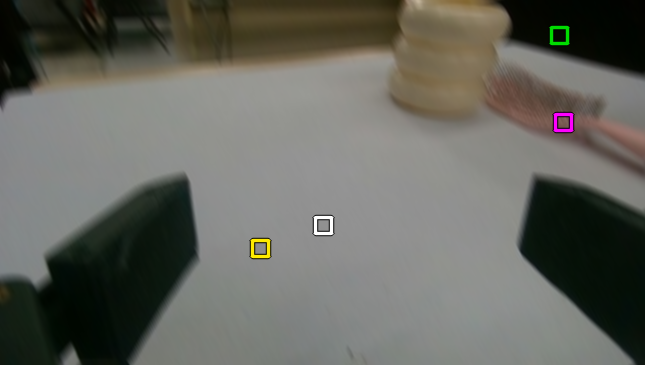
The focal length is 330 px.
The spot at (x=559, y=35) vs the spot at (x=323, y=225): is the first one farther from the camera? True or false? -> true
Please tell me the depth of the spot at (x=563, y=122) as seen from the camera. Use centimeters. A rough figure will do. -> The spot at (x=563, y=122) sits about 31 cm away.
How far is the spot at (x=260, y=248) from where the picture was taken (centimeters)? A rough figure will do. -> Estimated at 18 cm.
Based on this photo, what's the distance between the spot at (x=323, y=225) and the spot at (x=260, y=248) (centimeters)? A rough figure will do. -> My estimate is 4 cm.
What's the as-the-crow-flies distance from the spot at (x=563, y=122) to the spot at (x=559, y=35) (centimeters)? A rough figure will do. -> Best guess: 110 cm.
